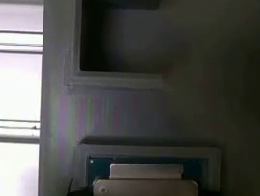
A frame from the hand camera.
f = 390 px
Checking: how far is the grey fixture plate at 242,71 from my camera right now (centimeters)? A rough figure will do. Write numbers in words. seventeen centimetres
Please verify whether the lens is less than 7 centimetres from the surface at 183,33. no
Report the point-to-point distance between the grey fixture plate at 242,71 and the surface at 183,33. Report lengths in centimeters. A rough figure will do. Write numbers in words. three centimetres
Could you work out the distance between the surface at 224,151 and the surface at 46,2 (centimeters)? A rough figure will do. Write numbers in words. ten centimetres
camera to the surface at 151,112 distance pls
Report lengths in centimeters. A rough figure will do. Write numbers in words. seventeen centimetres
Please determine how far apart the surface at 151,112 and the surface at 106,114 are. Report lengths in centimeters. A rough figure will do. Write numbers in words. two centimetres
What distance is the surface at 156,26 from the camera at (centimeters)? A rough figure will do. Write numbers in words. seventeen centimetres
